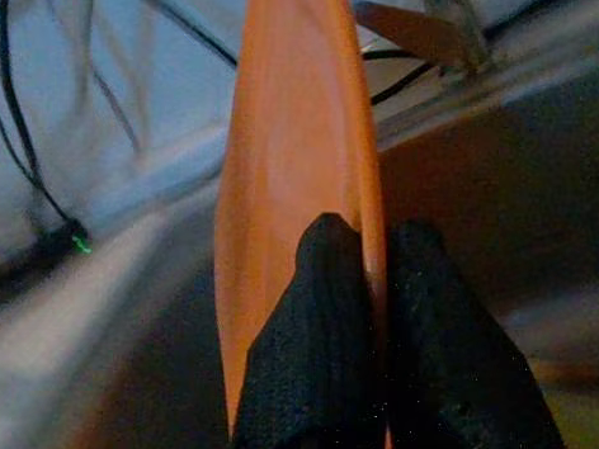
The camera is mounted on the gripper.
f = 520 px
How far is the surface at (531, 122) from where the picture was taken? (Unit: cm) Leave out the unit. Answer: 29.1
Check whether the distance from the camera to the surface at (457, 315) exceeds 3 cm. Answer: yes
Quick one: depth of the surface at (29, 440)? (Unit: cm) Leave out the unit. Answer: 26.4
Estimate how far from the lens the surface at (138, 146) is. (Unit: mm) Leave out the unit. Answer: 471
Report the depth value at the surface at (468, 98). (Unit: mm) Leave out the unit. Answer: 314
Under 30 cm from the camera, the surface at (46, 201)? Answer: no
